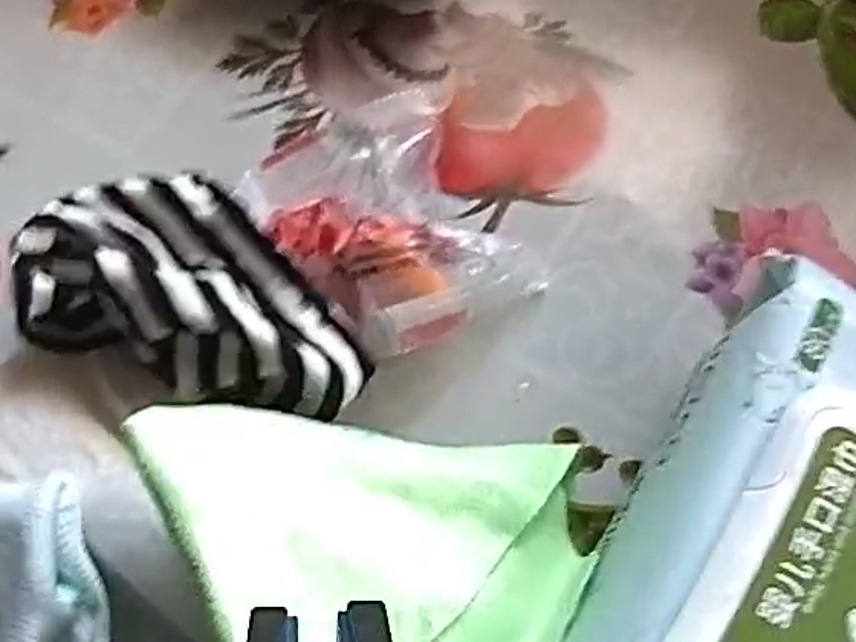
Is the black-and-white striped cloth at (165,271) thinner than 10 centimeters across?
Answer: yes
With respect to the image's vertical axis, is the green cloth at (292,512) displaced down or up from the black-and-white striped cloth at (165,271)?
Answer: down
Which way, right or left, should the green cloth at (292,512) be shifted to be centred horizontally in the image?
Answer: right
